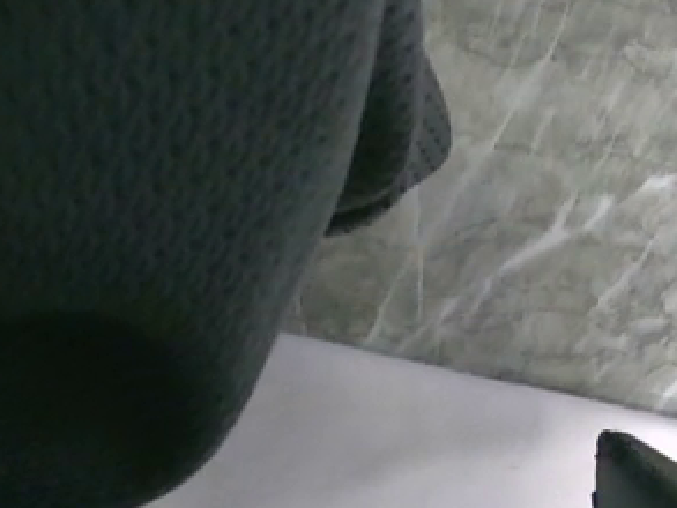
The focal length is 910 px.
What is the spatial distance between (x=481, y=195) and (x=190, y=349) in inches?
4.79

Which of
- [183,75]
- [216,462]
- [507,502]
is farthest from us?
[507,502]

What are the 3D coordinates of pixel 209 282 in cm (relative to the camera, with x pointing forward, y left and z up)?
(4.9, 0.7, -0.2)

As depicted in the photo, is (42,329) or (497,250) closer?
(42,329)

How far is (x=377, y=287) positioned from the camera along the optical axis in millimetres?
164

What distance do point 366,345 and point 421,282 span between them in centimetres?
1.5

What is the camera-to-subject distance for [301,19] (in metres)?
0.042

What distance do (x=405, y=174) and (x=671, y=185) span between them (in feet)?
0.461

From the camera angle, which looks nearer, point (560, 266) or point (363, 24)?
point (363, 24)

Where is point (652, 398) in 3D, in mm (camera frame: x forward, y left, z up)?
(196, -70, -32)

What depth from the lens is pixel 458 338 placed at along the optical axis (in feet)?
0.569

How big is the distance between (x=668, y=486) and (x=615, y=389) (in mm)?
83

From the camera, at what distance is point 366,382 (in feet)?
0.553

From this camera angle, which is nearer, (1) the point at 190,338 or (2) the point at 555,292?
(1) the point at 190,338

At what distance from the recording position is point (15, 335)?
5.0 cm

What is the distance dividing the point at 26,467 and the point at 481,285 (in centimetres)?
12.6

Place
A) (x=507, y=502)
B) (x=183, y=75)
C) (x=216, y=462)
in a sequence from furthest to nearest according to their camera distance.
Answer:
(x=507, y=502), (x=216, y=462), (x=183, y=75)

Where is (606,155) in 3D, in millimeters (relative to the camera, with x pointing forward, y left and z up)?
(174, -52, 19)

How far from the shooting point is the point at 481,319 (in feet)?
0.571

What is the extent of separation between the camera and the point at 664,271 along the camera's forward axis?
0.187m

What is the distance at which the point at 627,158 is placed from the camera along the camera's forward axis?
0.577ft

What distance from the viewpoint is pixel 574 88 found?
6.60 inches

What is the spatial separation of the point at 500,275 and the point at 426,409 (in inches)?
1.17
